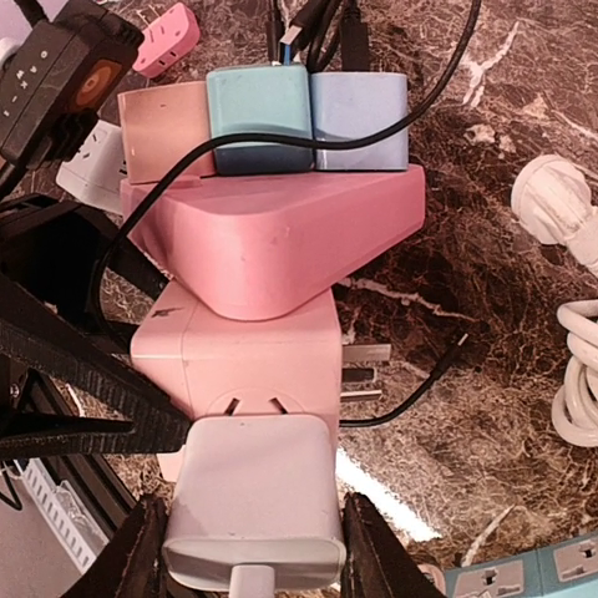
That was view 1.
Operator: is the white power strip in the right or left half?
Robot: Left.
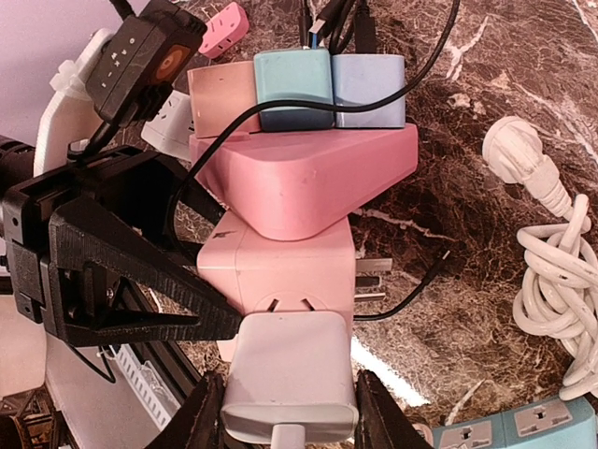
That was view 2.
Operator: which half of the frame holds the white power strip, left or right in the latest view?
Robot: Left.
